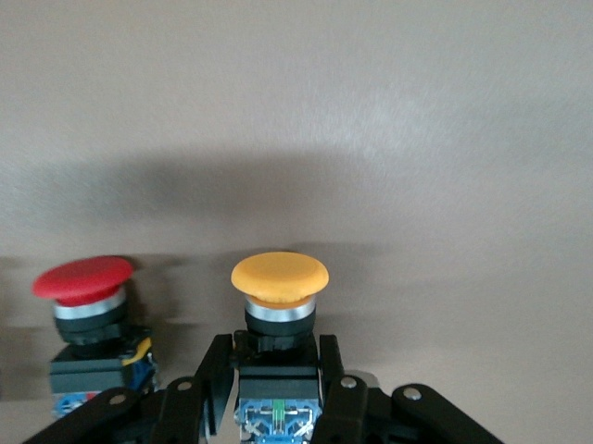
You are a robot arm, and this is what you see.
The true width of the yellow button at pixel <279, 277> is 4 cm.
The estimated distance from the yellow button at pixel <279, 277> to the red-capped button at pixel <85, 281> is 8 cm.
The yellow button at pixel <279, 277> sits 15 cm from the camera.
